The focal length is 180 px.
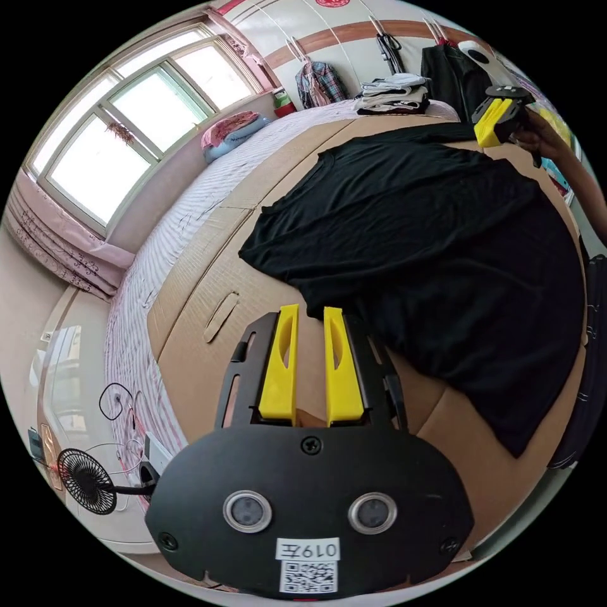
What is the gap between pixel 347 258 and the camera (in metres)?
0.27

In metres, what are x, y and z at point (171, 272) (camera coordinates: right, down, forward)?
(-0.549, -0.145, 0.598)

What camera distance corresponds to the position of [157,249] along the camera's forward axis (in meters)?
1.00

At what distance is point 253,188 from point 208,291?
1.394 ft

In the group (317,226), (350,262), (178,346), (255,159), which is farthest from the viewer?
(255,159)

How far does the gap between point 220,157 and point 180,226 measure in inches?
53.22

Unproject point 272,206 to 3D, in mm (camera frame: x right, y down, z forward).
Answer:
(-86, -263, 416)

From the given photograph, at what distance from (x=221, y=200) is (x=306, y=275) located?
31.87 inches

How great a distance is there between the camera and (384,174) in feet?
1.00

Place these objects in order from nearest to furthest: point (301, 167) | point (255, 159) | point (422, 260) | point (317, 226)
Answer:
point (422, 260) → point (317, 226) → point (301, 167) → point (255, 159)

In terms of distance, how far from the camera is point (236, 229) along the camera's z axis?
476 millimetres

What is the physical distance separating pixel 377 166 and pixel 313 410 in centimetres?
50.9

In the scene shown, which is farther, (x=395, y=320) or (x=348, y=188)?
(x=348, y=188)

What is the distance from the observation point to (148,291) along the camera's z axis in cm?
74.3

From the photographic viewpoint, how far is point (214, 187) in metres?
0.94

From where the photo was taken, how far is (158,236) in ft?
3.83

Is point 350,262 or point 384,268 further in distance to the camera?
point 350,262

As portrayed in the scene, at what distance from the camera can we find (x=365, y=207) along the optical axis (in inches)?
11.34

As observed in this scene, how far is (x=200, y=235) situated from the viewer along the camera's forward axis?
0.59m

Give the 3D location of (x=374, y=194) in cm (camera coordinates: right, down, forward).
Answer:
(13.3, -21.9, 29.1)

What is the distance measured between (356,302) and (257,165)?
3.340 feet

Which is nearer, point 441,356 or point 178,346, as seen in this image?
point 441,356

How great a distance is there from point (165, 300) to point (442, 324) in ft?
2.50
